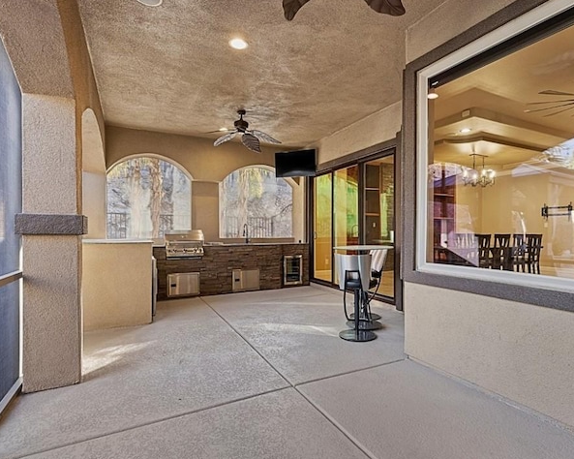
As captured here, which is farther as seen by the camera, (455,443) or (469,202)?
(469,202)

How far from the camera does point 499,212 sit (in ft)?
19.5

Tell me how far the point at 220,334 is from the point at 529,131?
5.60 m

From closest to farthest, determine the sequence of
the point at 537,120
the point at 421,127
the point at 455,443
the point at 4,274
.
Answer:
1. the point at 455,443
2. the point at 4,274
3. the point at 421,127
4. the point at 537,120

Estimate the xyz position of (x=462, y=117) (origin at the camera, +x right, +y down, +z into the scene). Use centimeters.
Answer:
(215, -137, 399)

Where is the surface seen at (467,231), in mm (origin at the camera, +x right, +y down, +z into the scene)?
(2346, 33, 4230)

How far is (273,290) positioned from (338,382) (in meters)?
4.01

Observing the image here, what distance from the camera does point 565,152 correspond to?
5.39m

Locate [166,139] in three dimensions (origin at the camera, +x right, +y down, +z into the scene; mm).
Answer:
(-2301, -1701, 6246)

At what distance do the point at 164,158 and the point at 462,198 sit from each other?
5282 mm

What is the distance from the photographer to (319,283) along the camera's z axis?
6.76m

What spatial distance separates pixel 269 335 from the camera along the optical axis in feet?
12.0

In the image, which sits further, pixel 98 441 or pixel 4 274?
pixel 4 274

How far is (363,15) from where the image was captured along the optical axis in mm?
2815

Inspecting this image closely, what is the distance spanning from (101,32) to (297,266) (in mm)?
5037

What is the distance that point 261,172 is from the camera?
7460mm

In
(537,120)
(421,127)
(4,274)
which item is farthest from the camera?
(537,120)

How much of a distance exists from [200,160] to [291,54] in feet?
11.7

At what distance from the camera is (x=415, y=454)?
168cm

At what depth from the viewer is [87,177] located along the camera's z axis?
5.60 metres

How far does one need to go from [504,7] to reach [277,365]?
10.4 ft

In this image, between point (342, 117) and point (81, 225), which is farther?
point (342, 117)

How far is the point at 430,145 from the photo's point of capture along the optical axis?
9.87ft
